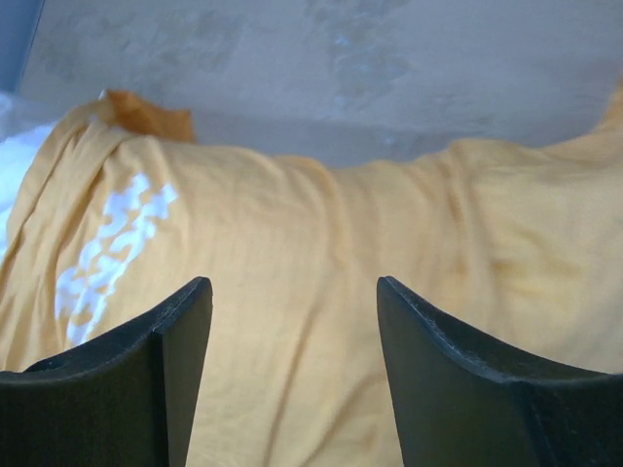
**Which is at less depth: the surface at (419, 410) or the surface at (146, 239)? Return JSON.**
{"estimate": "surface at (419, 410)"}

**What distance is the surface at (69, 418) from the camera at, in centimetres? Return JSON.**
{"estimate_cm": 5.6}

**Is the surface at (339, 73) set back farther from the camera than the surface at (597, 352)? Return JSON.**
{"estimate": true}

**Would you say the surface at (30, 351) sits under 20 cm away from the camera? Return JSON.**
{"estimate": false}

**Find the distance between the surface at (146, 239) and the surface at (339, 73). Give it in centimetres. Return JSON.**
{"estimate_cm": 32.1}

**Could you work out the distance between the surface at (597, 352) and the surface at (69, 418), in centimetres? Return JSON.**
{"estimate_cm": 24.8}

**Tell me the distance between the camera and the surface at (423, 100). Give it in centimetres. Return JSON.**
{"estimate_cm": 45.1}

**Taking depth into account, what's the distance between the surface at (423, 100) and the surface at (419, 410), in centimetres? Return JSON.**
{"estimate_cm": 40.6}

